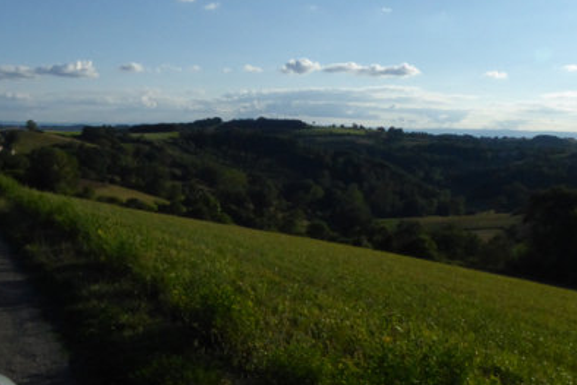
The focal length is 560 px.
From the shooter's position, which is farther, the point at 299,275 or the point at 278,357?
the point at 299,275

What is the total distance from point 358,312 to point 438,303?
6.30 meters

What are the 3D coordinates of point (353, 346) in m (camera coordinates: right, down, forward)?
(0.71, 1.70, 6.39)

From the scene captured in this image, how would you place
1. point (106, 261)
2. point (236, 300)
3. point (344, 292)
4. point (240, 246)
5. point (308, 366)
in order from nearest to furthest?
1. point (308, 366)
2. point (236, 300)
3. point (106, 261)
4. point (344, 292)
5. point (240, 246)

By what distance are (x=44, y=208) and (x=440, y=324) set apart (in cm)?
1058

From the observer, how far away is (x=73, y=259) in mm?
9982

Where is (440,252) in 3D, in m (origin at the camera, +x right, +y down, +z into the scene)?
(17.09, 6.78, 65.92)

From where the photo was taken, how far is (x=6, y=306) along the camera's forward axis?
7563 mm

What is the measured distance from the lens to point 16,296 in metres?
8.14

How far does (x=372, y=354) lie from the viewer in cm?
520

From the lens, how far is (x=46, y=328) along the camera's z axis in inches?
263

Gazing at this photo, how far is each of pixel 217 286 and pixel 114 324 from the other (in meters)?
1.47

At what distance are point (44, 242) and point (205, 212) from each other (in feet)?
178

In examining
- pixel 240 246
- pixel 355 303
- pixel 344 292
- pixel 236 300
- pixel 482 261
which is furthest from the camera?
pixel 482 261

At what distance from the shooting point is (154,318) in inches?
263

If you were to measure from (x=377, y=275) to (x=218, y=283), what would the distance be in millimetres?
12329

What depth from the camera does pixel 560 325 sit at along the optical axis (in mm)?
14836

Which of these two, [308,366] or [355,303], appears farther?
[355,303]

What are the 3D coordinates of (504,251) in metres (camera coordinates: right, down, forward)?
(24.04, 6.50, 65.48)

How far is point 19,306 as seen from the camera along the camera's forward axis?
759 cm

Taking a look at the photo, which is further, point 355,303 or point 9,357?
point 355,303

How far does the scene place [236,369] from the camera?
536cm

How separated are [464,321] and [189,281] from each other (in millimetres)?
6988
